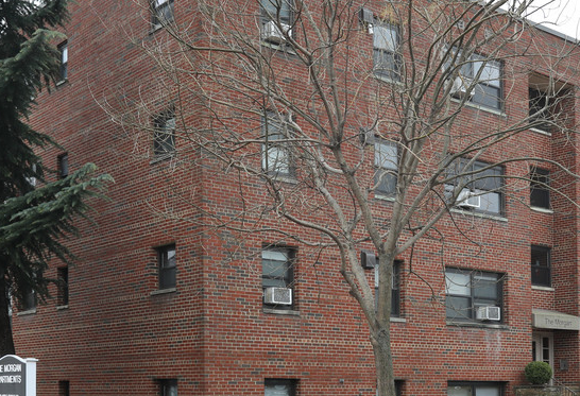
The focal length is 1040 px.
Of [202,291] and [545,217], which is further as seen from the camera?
[545,217]

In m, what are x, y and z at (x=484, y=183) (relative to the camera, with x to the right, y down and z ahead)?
(5.30, -0.40, 28.07)

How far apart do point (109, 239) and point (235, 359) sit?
5.26 metres

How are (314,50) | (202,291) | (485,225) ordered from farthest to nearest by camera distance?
1. (485,225)
2. (202,291)
3. (314,50)

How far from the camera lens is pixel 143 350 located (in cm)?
2360

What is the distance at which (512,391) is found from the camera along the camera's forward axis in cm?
2737

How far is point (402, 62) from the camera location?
16.6 metres

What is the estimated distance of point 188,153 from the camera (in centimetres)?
2195

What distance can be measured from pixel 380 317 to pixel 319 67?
4.74 metres

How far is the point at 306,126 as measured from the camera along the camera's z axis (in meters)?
23.4

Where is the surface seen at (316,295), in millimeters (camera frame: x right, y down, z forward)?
(592, 2191, 23540)

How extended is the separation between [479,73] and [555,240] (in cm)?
1742

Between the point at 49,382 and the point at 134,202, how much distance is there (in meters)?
6.12

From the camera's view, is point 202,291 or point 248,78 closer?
point 248,78

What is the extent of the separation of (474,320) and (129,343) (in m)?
8.77

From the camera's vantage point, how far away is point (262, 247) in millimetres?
21564

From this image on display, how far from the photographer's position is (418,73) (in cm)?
1711

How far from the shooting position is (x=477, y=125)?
2707 centimetres

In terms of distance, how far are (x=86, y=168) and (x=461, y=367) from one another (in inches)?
437

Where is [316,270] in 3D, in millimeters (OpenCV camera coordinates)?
(593, 1624, 23599)

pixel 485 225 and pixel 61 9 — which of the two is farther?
pixel 485 225

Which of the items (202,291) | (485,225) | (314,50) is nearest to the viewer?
(314,50)

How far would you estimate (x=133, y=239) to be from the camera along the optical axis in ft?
80.3
